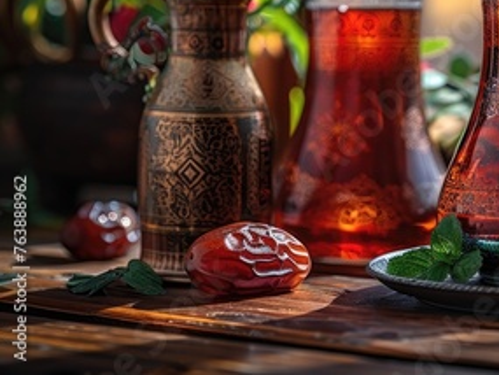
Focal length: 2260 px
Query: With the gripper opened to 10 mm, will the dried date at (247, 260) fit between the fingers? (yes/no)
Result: No
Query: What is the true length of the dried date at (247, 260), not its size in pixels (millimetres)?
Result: About 45 mm
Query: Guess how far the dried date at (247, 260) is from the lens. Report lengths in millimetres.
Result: About 821 mm
